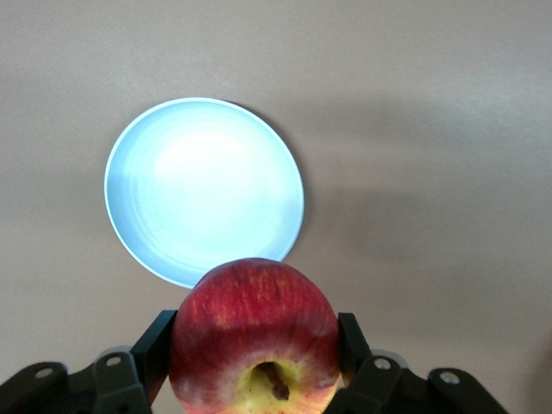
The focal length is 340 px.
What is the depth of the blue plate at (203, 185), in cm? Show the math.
True span ≈ 19.9 cm
Opposite edges: (110, 216), (293, 159)
Span in pixels = √((293 − 110)² + (216 − 159)²) = 192 px
Depth = focal length × true span ÷ span in pixels = 340 × 19.9 ÷ 192 = 35.2 cm
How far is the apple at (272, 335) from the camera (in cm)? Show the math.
True span ≈ 6.8 cm
Opposite edges: (172, 335), (338, 335)
Span in pixels = 338 − 172 = 166 px
Depth = focal length × true span ÷ span in pixels = 340 × 6.8 ÷ 166 = 13.9 cm
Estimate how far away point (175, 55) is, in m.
0.320
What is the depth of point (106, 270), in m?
0.393
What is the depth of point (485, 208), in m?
0.357
